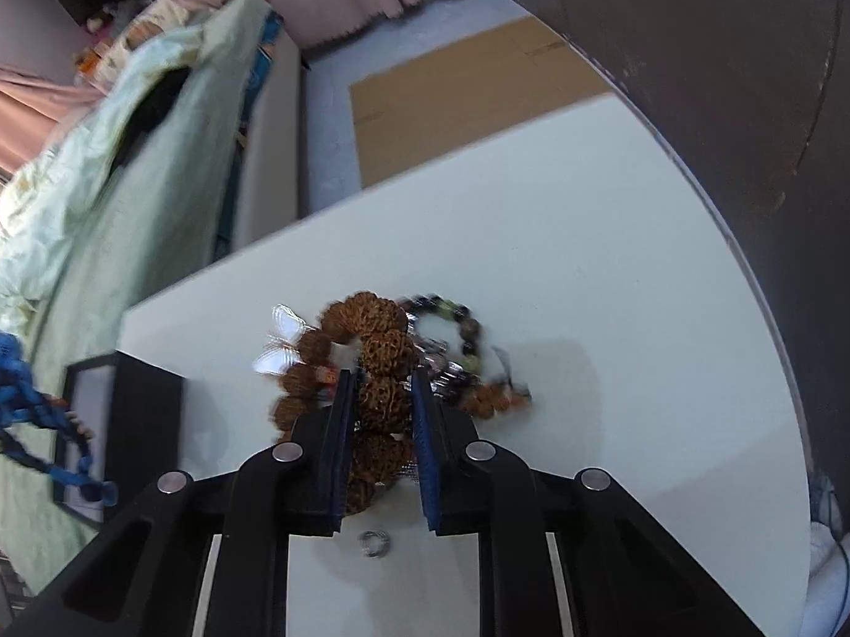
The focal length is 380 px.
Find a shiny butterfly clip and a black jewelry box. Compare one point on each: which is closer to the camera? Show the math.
Shiny butterfly clip: at (288, 327), depth ≈ 21.1 cm
Black jewelry box: at (127, 400), depth ≈ 18.9 cm
Depths: 18.9 < 21.1
Closer: black jewelry box
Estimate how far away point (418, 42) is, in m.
1.145
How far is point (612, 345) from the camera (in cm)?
13.4
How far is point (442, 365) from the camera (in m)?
0.159
